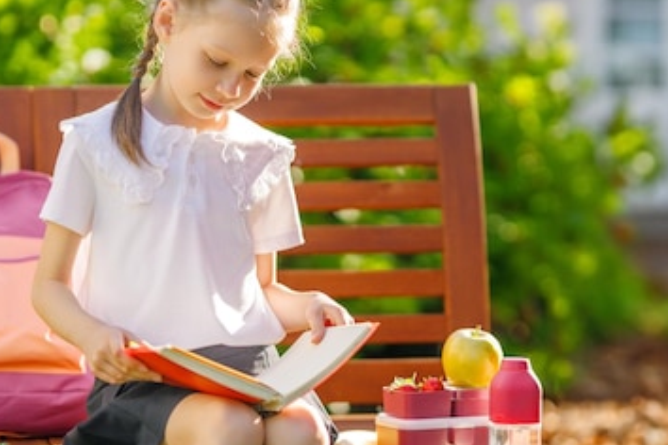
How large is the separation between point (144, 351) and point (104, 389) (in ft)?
1.59

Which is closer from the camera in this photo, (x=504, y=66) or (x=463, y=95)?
(x=463, y=95)

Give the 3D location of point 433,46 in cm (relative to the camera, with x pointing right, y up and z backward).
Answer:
(33, 58, -988)

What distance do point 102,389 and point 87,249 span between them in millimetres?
256

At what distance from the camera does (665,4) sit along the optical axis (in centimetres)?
2061

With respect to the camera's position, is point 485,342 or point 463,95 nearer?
point 485,342

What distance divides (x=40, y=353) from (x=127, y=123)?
604mm

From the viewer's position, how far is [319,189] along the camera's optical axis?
5992 millimetres

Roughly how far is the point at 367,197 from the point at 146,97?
3.32ft

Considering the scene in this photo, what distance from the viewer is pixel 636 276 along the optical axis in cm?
1387

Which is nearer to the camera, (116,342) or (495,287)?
(116,342)

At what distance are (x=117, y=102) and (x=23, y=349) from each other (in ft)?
1.87

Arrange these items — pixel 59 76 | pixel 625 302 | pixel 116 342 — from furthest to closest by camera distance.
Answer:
pixel 625 302
pixel 59 76
pixel 116 342

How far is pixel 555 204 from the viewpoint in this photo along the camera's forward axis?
1100 cm

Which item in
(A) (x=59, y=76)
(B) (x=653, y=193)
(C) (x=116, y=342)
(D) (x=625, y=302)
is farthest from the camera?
(B) (x=653, y=193)

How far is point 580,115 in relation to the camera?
20.4 meters

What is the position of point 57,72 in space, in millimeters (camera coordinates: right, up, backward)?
(-733, 398, -7964)

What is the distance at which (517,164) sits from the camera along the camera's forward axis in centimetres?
1070

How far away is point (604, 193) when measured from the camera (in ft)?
38.8

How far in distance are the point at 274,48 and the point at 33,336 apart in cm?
85

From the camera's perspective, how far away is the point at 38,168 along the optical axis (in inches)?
228

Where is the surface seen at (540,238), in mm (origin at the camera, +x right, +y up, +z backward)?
(746, -58, -10834)

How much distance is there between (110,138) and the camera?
4.95 metres
